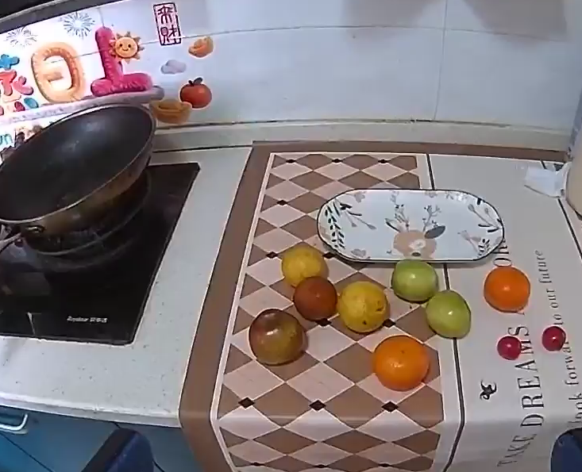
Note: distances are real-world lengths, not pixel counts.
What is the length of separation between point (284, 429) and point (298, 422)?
19 mm

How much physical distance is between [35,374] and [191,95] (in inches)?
22.39

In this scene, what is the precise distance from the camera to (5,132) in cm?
97.6

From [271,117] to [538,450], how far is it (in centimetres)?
73.4

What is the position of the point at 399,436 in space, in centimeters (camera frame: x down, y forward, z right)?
(23.2, 52.0, 12.3)

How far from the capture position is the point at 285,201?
81.2cm

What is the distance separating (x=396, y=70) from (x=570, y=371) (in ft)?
1.895

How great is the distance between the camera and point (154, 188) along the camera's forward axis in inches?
34.42

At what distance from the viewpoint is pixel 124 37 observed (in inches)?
32.16

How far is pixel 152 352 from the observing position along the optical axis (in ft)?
2.025

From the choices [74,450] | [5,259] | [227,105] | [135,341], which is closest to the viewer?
[135,341]

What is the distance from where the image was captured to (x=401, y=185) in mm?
817

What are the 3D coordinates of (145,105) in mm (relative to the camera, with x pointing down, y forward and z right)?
(-261, 920, -292)

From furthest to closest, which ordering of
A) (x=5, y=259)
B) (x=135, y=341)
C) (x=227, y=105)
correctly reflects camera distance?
(x=227, y=105)
(x=5, y=259)
(x=135, y=341)

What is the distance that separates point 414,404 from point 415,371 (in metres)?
0.042

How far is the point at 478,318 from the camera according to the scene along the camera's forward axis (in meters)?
0.602

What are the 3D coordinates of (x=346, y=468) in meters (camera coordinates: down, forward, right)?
(0.304, 0.585, 0.068)

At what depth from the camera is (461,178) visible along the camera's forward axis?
0.822 m

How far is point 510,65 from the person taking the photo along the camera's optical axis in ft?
2.546

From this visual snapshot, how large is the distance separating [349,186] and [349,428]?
435mm

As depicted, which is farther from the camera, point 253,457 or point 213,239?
point 213,239

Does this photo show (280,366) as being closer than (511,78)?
Yes
